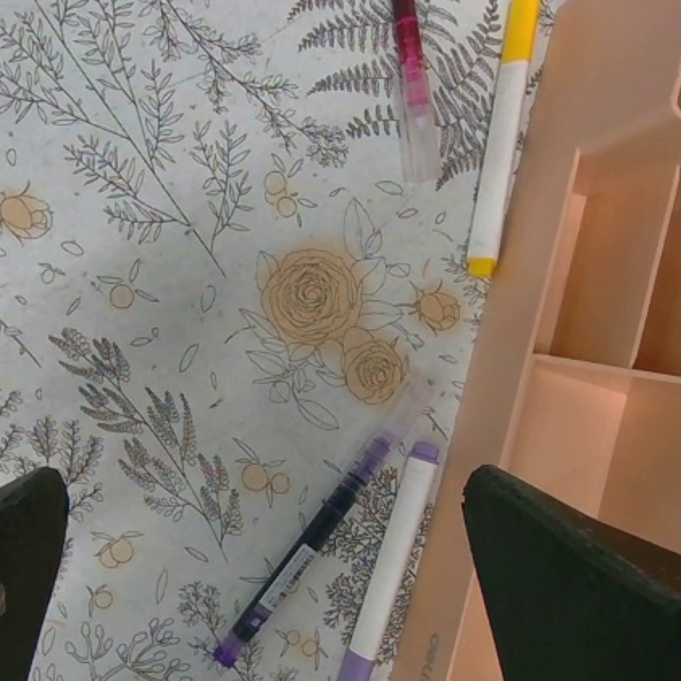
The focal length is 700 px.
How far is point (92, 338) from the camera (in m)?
0.27
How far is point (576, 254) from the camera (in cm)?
29.4
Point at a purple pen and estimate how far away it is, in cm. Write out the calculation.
Pixel: (283, 581)
Edge pixels: (222, 664), (423, 389)
Apparent span = sqrt((423 - 222)**2 + (664 - 389)**2) = 341 px
Physical span ~ 14.1 cm
Distance from the camera = focal length * physical span / apparent span = 700 * 14.1 / 341 = 28.9 cm
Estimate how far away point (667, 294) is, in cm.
28.1
